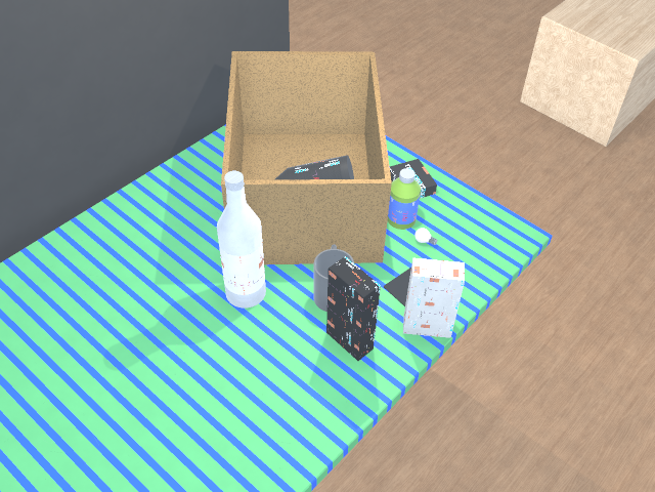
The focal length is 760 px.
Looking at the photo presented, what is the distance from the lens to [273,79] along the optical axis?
163.7cm

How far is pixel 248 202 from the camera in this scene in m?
1.365

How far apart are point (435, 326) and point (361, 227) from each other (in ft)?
0.761

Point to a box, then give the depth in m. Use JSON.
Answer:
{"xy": [352, 308], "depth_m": 1.260}

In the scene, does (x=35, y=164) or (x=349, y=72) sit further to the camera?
(x=349, y=72)

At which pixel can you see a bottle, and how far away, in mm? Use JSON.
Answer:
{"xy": [241, 247], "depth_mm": 1298}

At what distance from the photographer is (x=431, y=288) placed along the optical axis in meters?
1.285

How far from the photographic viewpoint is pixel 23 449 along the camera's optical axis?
1236 mm

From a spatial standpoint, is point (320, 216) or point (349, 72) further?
point (349, 72)

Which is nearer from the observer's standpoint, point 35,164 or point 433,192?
point 35,164

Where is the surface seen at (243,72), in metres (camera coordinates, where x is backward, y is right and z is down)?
(-1.621, -0.180, -0.370)

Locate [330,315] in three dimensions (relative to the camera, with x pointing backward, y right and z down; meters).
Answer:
(-1.341, 0.005, 0.122)

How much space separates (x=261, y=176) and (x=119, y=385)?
562 millimetres

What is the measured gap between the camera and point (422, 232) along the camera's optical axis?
1522mm

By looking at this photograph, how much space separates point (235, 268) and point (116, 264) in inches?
11.49

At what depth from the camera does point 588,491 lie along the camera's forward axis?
2028 millimetres

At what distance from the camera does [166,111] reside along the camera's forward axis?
165.0cm

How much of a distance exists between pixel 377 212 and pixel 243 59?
470mm

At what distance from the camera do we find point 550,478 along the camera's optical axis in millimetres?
2052
